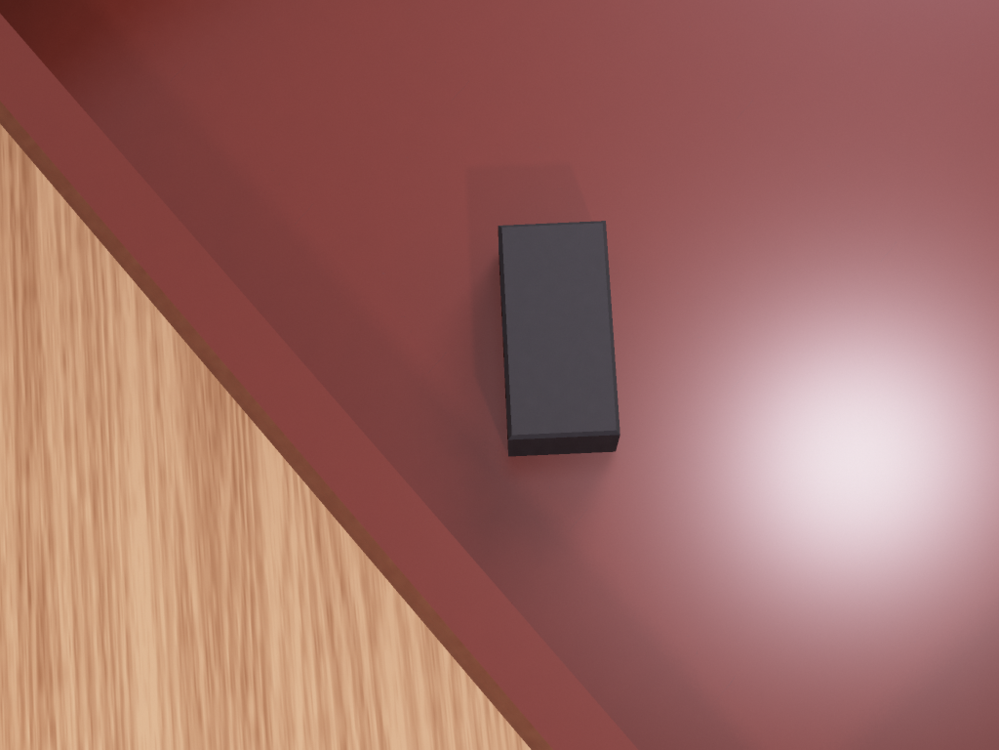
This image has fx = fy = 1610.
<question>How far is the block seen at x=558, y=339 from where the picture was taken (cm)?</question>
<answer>40.2</answer>
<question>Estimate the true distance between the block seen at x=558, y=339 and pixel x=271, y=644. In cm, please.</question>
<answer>10.5</answer>
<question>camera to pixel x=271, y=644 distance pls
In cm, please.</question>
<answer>40.4</answer>
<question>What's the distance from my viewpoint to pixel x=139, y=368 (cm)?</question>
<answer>42.5</answer>
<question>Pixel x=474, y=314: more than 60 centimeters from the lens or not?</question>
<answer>no</answer>
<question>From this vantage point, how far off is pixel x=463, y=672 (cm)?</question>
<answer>40.2</answer>
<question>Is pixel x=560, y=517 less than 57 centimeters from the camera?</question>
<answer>yes</answer>
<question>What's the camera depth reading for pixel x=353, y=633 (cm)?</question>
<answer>40.5</answer>
